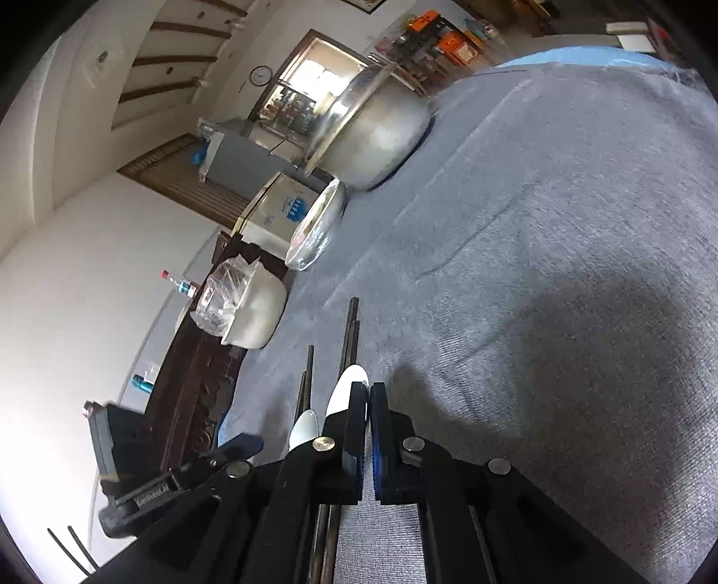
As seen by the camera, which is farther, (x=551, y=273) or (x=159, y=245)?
(x=159, y=245)

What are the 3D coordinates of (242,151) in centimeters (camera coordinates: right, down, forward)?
(-126.6, -173.1, 230.7)

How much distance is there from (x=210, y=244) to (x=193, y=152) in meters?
1.867

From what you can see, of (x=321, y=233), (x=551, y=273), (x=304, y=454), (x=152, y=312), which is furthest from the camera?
(x=152, y=312)

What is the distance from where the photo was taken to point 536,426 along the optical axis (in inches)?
3.11

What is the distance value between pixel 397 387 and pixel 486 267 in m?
0.082

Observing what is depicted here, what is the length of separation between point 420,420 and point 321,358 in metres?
0.149

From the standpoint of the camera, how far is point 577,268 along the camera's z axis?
8.7cm

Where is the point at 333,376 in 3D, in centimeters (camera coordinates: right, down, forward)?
(-2.5, 4.9, 22.4)

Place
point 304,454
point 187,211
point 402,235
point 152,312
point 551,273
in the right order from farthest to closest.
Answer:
point 187,211, point 152,312, point 402,235, point 551,273, point 304,454

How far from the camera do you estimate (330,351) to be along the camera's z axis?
250mm

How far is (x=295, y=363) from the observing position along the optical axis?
0.318m

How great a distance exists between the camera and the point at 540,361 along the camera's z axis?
0.089 m

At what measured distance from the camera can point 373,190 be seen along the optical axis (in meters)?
0.366

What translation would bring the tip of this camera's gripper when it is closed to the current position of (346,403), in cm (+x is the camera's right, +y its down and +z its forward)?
(-0.9, 0.1, -1.3)

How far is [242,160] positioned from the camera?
7.829 feet

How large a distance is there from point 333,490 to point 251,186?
3.207m

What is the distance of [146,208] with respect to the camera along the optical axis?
180.2 cm

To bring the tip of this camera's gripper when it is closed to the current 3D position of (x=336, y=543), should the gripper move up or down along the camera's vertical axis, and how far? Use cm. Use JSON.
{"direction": "down", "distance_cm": 10.4}

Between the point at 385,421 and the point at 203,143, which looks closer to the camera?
the point at 385,421

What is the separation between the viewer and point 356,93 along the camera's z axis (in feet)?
0.817

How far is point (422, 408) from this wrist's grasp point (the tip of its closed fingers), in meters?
0.030

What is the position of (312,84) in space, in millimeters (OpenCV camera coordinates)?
(-834, -3760, 3237)

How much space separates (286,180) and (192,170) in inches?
55.56

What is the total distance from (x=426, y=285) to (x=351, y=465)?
0.125 meters

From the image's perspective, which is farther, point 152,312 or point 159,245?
point 159,245

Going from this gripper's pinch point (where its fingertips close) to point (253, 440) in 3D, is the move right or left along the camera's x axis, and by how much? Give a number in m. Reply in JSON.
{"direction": "left", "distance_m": 0.086}
